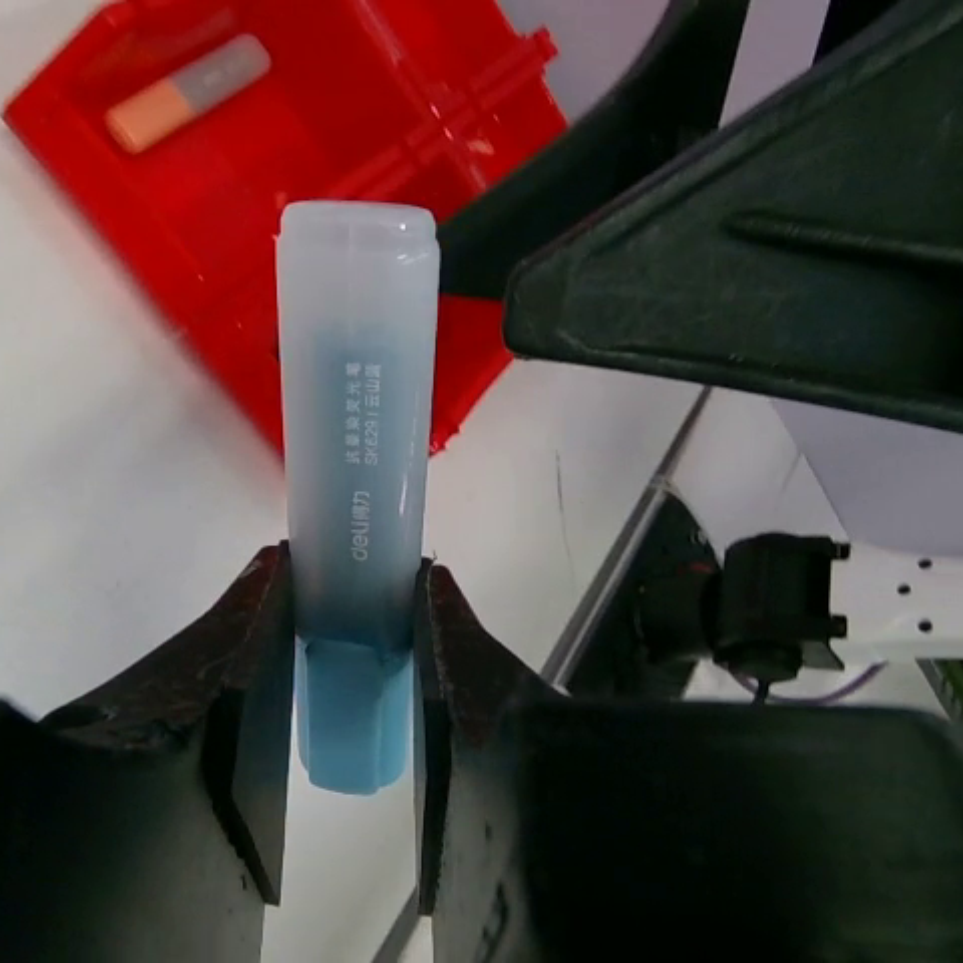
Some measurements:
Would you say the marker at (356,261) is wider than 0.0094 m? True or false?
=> True.
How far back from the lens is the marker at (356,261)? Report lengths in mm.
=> 110 mm, roughly.
